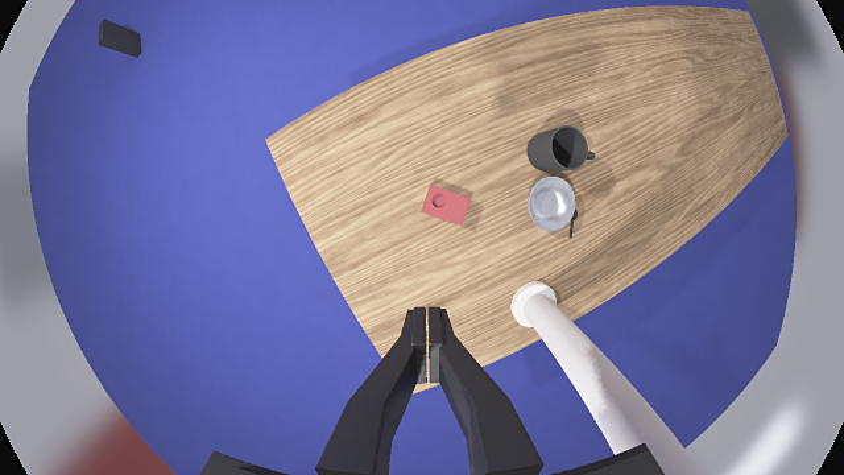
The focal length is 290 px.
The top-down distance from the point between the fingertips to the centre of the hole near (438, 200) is 0.05 metres.
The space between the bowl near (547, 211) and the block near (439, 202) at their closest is 0.10 metres.
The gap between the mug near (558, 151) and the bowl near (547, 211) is 0.01 metres.
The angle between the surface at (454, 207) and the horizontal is 0 deg.
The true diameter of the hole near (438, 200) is 0.02 metres.
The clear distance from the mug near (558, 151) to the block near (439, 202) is 0.13 metres.
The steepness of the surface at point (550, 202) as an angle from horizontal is 1 deg.
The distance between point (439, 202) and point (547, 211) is 0.20 metres.
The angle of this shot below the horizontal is 78 deg.
